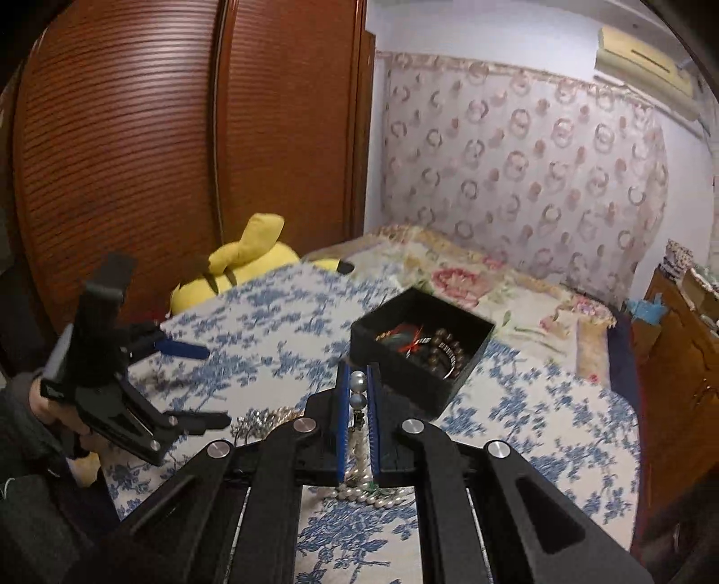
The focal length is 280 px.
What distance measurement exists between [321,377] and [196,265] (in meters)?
0.492

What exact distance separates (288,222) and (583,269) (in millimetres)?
1961

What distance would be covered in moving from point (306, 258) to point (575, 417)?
1028mm

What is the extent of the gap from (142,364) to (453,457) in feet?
1.292

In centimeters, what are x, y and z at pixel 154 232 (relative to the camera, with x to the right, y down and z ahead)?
(-64.2, -22.4, 68.0)

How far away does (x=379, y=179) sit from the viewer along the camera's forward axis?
2.235 m

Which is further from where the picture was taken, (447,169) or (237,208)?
(447,169)

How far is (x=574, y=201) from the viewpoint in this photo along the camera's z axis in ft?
4.492

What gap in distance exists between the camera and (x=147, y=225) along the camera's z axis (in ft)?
2.125

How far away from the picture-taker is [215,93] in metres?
0.598

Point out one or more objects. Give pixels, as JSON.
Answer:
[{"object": "brown wardrobe", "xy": [135, 135]}]

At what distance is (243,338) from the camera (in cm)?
35.6

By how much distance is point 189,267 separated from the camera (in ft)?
1.954

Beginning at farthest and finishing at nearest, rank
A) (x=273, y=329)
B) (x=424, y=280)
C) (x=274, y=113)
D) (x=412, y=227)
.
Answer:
(x=412, y=227) → (x=424, y=280) → (x=274, y=113) → (x=273, y=329)

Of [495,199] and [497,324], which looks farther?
[495,199]

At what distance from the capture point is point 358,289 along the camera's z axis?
0.477 meters

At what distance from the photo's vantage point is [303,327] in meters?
0.384

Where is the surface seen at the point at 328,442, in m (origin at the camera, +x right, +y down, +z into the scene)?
(-0.009, 0.042, 0.076)
